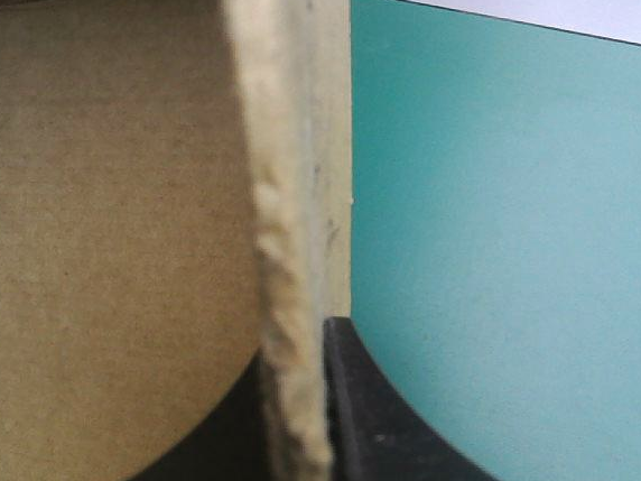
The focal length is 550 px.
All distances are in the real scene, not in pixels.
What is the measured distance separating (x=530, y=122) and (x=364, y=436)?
0.353 metres

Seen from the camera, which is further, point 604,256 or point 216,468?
point 604,256

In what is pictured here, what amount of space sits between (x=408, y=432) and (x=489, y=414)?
0.272 m

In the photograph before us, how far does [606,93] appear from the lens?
0.377m

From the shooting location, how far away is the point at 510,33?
407 millimetres

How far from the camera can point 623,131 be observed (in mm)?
365

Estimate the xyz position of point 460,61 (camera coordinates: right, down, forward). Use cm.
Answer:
(10.4, -13.3, 41.0)

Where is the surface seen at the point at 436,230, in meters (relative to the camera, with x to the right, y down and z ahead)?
(0.077, -0.007, 0.372)

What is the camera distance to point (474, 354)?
34.1 centimetres

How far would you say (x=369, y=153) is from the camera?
0.403 meters

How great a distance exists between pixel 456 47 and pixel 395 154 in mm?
97

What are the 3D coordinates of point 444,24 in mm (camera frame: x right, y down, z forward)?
(95, -166, 423)

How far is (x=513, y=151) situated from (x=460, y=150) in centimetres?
3.5

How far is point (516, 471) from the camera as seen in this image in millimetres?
315

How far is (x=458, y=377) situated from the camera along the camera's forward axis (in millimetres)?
339

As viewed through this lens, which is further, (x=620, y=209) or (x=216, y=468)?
(x=620, y=209)

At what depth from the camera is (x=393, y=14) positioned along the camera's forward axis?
0.436 m

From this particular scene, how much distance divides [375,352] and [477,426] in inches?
2.79

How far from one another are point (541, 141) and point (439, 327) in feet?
0.474

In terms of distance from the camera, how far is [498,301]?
1.142 ft

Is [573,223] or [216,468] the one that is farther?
[573,223]
